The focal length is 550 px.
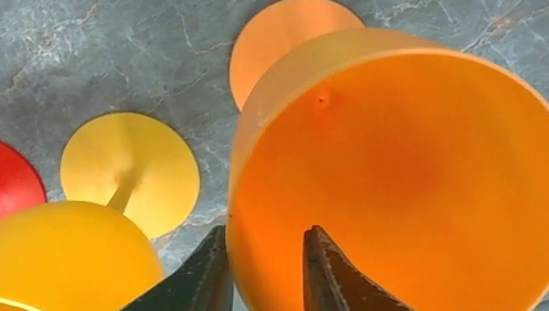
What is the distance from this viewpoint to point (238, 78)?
28.1 cm

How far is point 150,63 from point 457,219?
177mm

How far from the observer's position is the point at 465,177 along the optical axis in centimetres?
16.1

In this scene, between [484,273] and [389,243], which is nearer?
[484,273]

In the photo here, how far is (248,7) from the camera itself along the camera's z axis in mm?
270

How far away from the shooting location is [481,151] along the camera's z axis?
0.505ft

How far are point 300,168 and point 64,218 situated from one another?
0.080 meters

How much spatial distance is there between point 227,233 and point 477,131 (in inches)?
2.97

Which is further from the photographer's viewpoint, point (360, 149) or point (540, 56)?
point (540, 56)

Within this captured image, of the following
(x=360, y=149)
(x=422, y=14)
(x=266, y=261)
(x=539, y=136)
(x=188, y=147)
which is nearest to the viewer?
(x=539, y=136)

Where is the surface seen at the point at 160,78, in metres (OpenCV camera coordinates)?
(-0.058, -0.039, 0.281)

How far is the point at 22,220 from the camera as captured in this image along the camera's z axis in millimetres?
175

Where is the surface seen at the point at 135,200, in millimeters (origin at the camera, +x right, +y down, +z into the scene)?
(-76, 25, 302)

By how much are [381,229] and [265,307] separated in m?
0.054

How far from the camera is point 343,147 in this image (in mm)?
192

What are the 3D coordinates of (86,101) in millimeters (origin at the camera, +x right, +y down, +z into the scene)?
(-97, -28, 285)

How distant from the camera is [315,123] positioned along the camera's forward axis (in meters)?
0.193

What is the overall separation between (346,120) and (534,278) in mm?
80

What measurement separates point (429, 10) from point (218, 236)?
0.189m

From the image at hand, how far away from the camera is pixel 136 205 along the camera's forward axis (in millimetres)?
304

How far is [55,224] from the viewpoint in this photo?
17.3 centimetres

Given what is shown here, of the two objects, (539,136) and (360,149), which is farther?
(360,149)

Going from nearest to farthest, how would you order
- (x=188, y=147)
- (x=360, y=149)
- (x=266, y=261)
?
(x=266, y=261)
(x=360, y=149)
(x=188, y=147)
